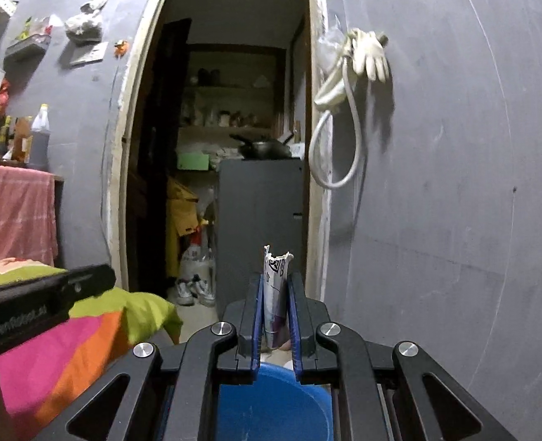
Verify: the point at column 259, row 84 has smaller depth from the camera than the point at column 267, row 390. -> no
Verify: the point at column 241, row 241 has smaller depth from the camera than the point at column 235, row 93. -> yes
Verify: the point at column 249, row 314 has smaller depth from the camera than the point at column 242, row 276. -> yes
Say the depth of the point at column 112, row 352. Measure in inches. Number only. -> 7.5
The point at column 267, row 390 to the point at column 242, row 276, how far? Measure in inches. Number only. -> 33.3
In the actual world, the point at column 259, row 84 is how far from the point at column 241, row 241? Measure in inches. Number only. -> 59.1
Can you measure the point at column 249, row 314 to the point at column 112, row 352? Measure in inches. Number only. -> 8.1
